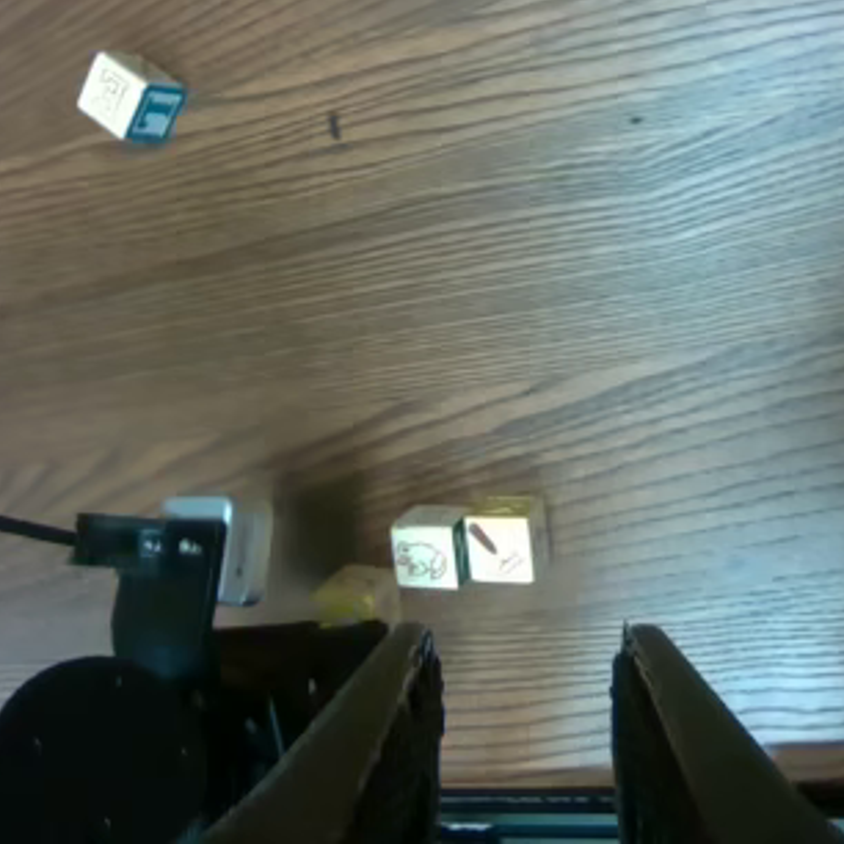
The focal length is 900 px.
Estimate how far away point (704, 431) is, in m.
0.390
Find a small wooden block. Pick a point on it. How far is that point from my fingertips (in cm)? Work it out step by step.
Where the fingertips would meet: at (519, 672), depth: about 9.5 cm
Small wooden block: at (428, 528), depth: about 40.6 cm
Ahead = object depth - fingertip depth = 40.6 - 9.5 = 31.1 cm
Right of the fingertips: about -4.2 cm
Down from the fingertips: about 4.9 cm
Total distance = sqrt(ahead^2 + right^2 + down^2) = sqrt(31.1^2 + (-4.2)^2 + 4.9^2) = 31.8 cm
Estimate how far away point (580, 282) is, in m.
0.395
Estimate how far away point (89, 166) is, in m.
0.462
